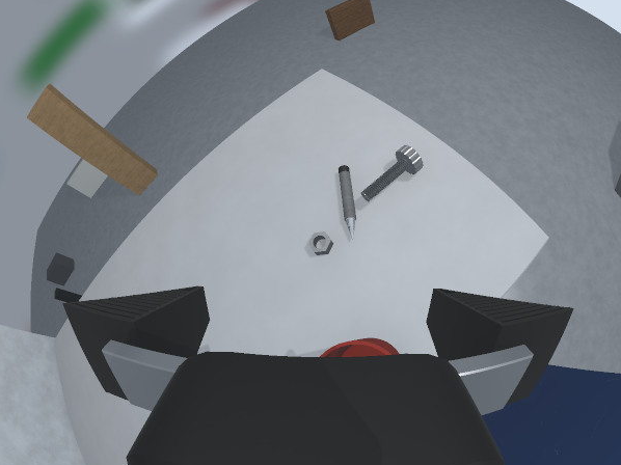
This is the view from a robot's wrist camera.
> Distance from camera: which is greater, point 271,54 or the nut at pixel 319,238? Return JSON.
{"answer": "point 271,54"}
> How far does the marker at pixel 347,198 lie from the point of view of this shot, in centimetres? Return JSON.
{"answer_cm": 33.1}
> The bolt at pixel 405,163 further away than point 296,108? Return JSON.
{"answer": false}
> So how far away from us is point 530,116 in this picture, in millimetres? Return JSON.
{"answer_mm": 1026}
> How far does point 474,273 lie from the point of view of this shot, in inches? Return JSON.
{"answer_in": 10.2}
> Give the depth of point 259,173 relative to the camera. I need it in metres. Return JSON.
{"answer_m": 0.419}
